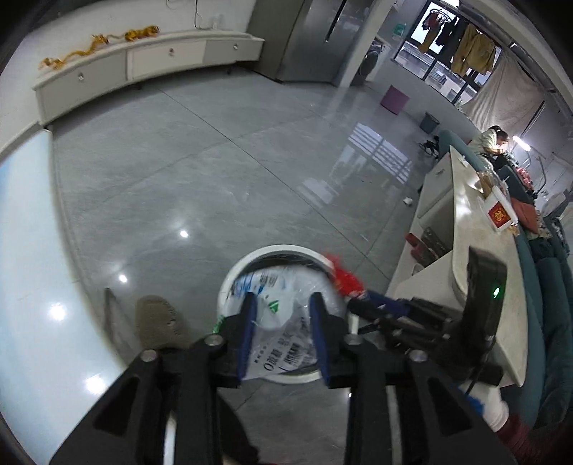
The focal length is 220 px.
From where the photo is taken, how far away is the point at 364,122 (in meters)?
1.68

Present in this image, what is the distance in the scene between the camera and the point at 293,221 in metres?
0.82

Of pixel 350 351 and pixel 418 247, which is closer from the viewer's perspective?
pixel 350 351

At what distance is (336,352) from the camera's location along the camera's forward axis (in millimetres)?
73

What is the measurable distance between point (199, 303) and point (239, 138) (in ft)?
2.63

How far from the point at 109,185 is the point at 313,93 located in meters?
1.83

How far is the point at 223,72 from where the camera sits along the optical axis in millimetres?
1459

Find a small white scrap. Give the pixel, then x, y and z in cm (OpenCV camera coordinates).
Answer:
[408,201], at (77.5, -24.6, 118.9)

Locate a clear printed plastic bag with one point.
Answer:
(283, 333)

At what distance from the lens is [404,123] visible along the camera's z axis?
7.680 ft

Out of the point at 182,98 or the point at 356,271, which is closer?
the point at 356,271

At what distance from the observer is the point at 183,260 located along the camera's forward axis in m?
0.61

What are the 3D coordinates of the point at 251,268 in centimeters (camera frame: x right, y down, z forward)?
(-5.6, 4.8, 38.7)

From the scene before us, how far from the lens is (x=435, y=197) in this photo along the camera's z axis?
798 millimetres

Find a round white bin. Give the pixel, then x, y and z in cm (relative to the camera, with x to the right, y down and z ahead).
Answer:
(233, 275), at (-8.3, 5.8, 35.6)

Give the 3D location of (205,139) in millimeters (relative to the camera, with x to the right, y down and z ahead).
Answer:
(-371, -483, 915)

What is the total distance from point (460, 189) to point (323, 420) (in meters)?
0.89

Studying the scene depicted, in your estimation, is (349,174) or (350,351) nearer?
(350,351)

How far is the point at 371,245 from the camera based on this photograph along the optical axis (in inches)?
34.98

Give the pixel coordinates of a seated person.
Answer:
[496,140]

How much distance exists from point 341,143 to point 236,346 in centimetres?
143.6

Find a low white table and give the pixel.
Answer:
(477,229)
